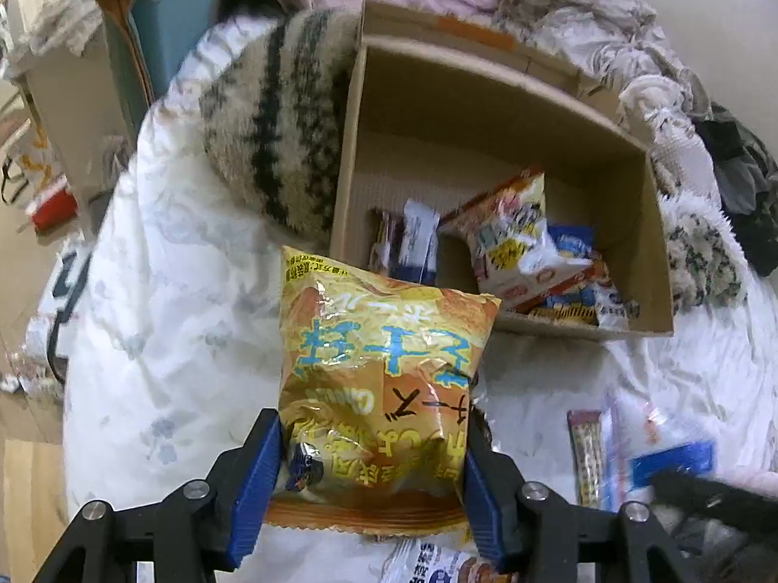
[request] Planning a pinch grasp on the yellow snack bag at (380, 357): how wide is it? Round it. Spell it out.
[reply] five centimetres
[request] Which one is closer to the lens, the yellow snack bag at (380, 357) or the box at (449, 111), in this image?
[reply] the yellow snack bag
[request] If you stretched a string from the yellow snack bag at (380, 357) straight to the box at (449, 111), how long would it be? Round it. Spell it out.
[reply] twenty-six centimetres
